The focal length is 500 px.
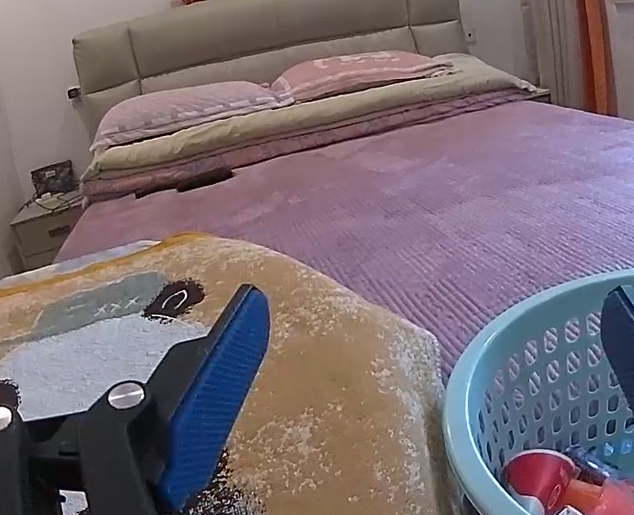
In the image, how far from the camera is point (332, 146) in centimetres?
163.6

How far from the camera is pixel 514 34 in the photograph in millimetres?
2414

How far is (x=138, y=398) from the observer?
88 millimetres

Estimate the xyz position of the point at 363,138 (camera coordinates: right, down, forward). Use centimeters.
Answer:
(15.2, -40.3, 166.8)

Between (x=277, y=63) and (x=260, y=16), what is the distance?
0.770 ft

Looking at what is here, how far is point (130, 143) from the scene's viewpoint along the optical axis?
1624 mm

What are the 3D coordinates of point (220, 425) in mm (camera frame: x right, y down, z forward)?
(-21, 35, 100)

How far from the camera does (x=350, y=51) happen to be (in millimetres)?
2127

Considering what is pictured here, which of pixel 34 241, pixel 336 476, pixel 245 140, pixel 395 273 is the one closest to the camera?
pixel 336 476

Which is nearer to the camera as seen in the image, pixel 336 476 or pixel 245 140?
pixel 336 476

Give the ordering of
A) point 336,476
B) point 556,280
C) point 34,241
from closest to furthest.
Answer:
point 336,476, point 556,280, point 34,241

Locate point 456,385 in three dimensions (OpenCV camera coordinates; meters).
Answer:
(0.079, 0.078, 0.284)

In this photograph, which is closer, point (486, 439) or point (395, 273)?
point (486, 439)

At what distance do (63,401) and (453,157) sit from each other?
1.15 m

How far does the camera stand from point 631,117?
1914 mm

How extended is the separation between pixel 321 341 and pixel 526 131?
4.246 feet

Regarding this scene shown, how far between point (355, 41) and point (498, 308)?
1.84 metres

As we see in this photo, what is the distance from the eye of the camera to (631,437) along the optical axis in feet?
1.23

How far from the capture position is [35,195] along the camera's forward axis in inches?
88.12

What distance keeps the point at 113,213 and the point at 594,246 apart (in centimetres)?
128.7

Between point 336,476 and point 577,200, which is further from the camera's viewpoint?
point 577,200

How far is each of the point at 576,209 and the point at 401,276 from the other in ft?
1.19

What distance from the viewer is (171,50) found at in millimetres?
2006
